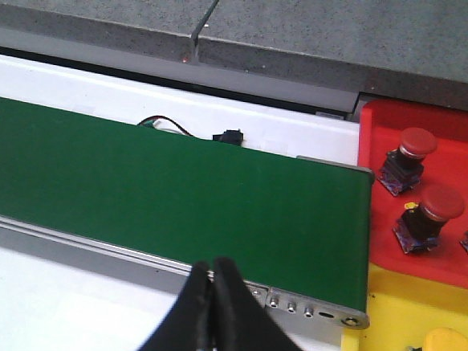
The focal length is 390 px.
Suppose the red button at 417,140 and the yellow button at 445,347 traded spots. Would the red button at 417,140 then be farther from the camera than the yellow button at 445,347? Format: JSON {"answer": "no"}
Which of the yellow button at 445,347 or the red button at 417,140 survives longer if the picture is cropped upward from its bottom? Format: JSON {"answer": "the red button"}
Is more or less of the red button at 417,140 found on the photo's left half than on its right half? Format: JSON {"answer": "less"}
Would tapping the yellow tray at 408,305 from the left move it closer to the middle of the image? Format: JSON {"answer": "no"}
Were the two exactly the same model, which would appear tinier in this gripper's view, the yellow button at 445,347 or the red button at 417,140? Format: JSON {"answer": "the red button"}
